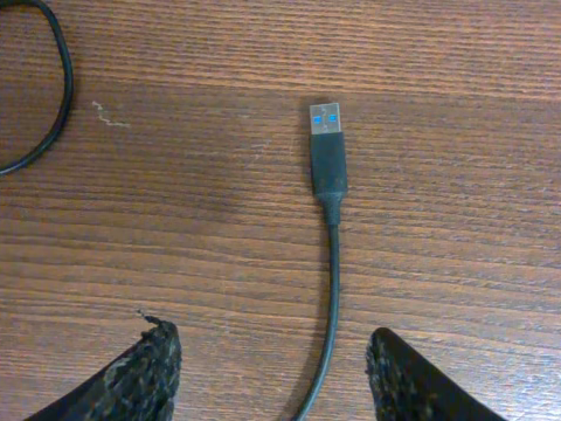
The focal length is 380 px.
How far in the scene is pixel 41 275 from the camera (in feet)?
0.538

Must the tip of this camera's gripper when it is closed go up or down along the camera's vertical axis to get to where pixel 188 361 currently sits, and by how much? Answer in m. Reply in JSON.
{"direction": "down", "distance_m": 0.029}

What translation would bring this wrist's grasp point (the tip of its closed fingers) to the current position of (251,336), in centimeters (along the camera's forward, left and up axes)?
(6.1, 1.1, -1.8)

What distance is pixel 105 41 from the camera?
0.560ft

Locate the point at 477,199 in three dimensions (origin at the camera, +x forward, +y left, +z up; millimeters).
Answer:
(154, -81, 5)

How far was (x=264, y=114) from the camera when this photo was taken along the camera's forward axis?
163mm

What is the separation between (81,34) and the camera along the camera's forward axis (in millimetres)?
172

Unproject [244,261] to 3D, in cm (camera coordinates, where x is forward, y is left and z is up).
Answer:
(15.9, 1.5, -2.1)

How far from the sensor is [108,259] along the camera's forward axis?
0.162 metres

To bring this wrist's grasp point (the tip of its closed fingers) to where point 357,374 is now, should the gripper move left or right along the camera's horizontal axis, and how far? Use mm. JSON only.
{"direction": "right", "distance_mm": 31}

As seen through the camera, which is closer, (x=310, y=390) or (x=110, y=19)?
(x=310, y=390)

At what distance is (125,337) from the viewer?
0.159 metres

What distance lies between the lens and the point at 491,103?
0.157 meters

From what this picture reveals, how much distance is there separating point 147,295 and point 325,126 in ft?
0.336

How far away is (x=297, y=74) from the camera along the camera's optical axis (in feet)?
0.538

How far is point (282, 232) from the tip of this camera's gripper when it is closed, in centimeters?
6.8

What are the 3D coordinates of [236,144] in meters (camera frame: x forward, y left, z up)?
(0.163, 0.019, 0.028)

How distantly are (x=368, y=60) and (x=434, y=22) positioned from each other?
3.2cm

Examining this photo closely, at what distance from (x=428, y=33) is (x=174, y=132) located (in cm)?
11.7

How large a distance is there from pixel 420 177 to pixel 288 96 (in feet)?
0.214

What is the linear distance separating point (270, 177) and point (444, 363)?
0.337ft

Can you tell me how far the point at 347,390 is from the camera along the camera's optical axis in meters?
0.152

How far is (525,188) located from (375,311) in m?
0.079
